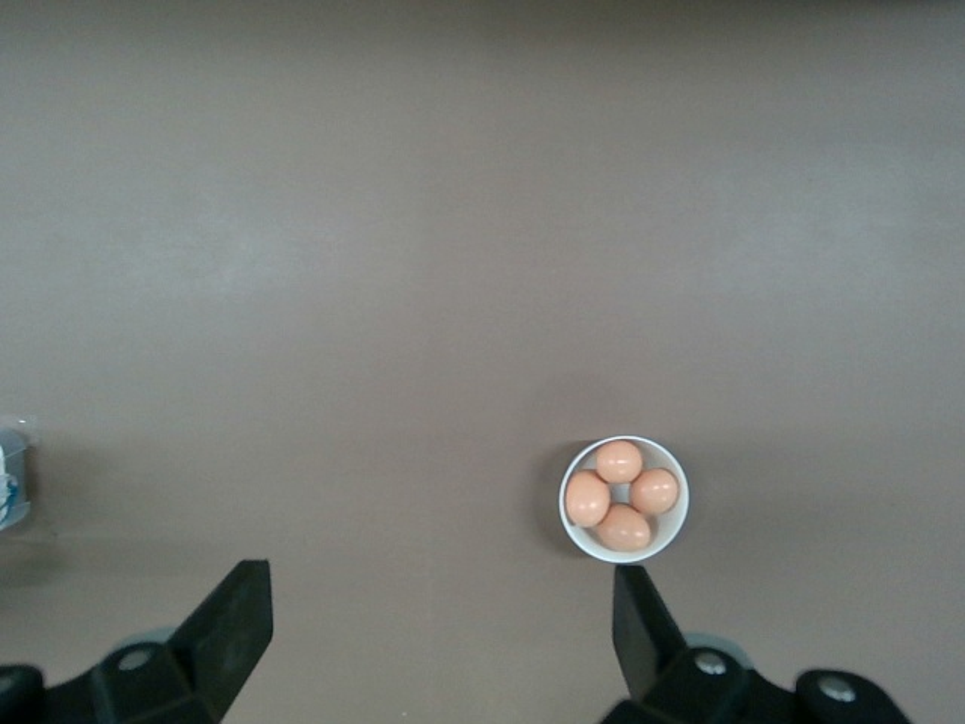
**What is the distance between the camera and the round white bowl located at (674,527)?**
21.2 inches

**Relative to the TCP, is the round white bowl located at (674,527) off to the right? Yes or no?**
yes

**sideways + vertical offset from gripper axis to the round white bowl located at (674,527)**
right: 7.4 inches, then down: 5.3 inches

